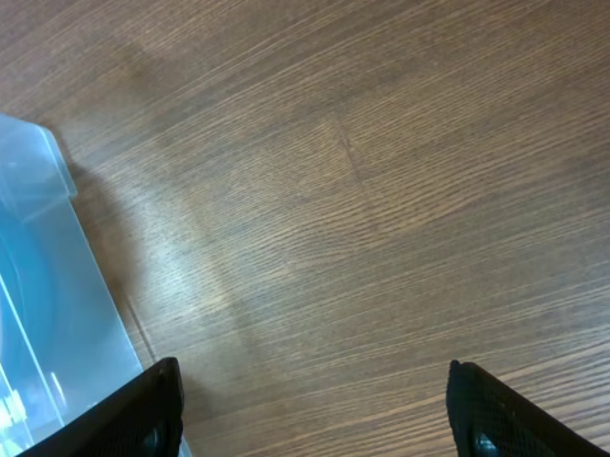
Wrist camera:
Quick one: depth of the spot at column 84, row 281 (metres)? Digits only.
0.339
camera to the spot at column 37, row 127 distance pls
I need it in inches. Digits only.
14.2
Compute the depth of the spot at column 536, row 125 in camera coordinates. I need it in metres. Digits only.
0.265
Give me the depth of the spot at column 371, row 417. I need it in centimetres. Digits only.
30.9
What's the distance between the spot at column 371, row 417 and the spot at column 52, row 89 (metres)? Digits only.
0.380
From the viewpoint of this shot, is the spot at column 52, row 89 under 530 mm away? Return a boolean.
True
